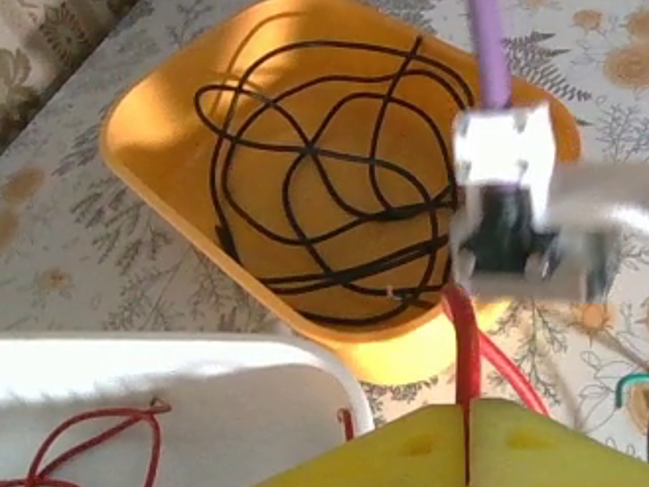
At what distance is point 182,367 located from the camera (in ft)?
1.13

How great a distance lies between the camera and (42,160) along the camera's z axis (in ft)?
1.76

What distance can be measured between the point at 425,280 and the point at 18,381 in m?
0.19

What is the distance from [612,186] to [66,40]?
1.700 ft

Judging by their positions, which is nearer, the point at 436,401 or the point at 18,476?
the point at 436,401

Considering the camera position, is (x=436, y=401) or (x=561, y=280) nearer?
(x=561, y=280)

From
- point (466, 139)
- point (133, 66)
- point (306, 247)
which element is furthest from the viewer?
point (133, 66)

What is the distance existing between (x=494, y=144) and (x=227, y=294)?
27.2 cm

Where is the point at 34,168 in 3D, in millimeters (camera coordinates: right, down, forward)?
(-185, -50, 532)

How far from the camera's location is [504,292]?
0.19 m

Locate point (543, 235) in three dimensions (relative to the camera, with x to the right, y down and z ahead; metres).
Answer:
(0.052, -0.002, 0.179)

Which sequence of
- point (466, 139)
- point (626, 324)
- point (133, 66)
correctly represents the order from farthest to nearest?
point (133, 66) → point (626, 324) → point (466, 139)

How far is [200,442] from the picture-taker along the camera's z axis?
0.37 metres

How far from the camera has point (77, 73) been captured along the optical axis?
58.5 centimetres

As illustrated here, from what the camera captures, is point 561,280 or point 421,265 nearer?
point 561,280

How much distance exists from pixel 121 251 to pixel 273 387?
0.17 metres

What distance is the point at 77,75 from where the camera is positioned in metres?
0.59

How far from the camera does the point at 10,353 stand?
0.36 metres

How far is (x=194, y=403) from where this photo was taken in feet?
1.21

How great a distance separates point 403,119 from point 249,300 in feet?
0.45

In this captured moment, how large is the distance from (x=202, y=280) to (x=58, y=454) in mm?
105

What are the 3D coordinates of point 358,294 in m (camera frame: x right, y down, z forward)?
(0.018, 0.025, 0.392)

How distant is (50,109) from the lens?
0.57 m
